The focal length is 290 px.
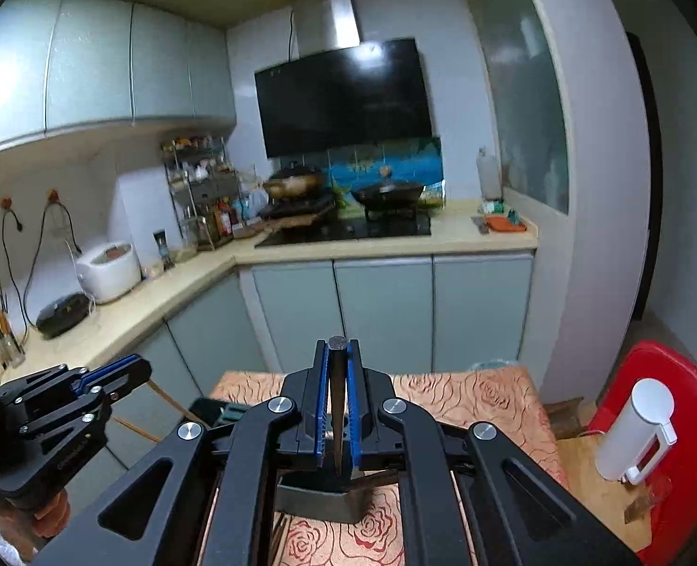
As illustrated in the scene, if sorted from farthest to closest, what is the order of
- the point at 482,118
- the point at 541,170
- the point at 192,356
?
1. the point at 482,118
2. the point at 192,356
3. the point at 541,170

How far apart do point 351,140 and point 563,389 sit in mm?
1379

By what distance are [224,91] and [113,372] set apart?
171.8 centimetres

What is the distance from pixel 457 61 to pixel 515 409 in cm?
149.5

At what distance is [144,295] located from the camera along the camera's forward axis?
873 millimetres

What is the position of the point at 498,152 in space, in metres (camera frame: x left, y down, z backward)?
(-0.752, -0.639, -1.192)

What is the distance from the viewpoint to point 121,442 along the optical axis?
0.541 m

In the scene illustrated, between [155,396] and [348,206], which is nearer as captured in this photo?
[155,396]

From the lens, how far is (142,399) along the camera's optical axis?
659 millimetres

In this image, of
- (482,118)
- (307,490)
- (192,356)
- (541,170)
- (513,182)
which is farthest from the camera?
(482,118)

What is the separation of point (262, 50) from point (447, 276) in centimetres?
157.3

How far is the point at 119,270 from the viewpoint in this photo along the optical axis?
0.851 metres

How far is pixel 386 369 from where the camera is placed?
4.026 feet

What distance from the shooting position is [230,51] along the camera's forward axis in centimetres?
123.0

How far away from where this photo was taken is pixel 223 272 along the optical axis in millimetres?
1106

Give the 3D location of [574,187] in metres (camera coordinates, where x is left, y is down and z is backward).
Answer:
(-0.568, -0.236, -0.532)

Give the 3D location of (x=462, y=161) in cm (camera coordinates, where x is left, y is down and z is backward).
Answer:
(-57.7, -60.4, -128.3)

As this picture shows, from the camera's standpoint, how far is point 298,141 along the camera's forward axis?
1312mm

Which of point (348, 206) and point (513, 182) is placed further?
point (348, 206)

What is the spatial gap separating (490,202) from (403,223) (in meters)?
0.463

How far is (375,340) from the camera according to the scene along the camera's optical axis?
46.28 inches

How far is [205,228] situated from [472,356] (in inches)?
52.63

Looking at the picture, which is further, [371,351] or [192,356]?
[371,351]
